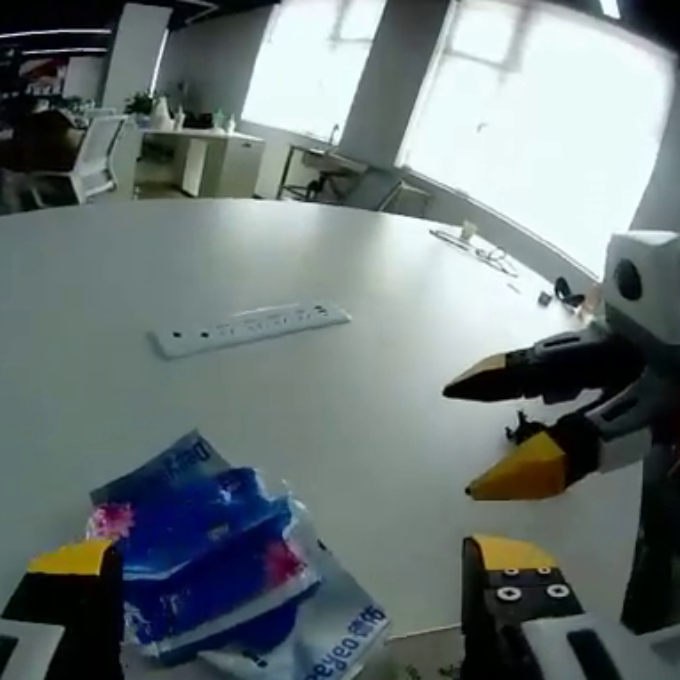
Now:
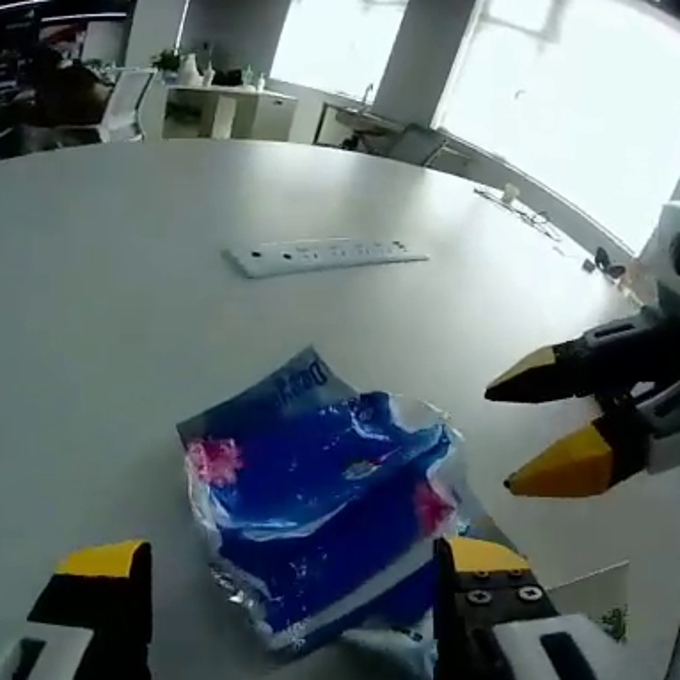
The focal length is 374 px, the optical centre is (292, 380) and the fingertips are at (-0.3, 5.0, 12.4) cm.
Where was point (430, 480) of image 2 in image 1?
[286, 540]
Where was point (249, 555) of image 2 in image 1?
[126, 590]
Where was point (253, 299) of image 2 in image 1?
[168, 378]
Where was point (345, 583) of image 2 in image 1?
[202, 615]
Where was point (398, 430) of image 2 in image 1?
[260, 499]
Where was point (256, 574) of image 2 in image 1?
[132, 603]
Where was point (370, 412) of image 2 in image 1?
[237, 485]
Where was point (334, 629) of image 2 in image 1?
[193, 649]
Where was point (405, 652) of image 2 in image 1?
[250, 674]
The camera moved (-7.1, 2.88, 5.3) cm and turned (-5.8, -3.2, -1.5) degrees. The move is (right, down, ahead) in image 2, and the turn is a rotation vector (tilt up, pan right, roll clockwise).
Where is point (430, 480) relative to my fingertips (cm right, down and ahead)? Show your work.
In image 1: (286, 540)
Lens distortion: too large to triangulate
Estimated depth ≈ 18.9 cm
Right of the camera ≈ 7.5 cm
Down from the camera ≈ 5.5 cm
Offset = (right, down, depth) - fingertips = (7.5, 5.5, 18.9) - (-0.3, 5.0, 12.4) = (7.8, 0.5, 6.5) cm
Is that point where the fingertips would close? no
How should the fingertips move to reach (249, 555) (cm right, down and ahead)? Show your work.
In image 1: (126, 590)
Lens distortion: too large to triangulate
Estimated depth ≈ 13.5 cm
Right of the camera ≈ -1.7 cm
Down from the camera ≈ 6.9 cm
Offset = (right, down, depth) - fingertips = (-1.7, 6.9, 13.5) - (-0.3, 5.0, 12.4) = (-1.4, 1.9, 1.1) cm
Is that point where the fingertips would close? no
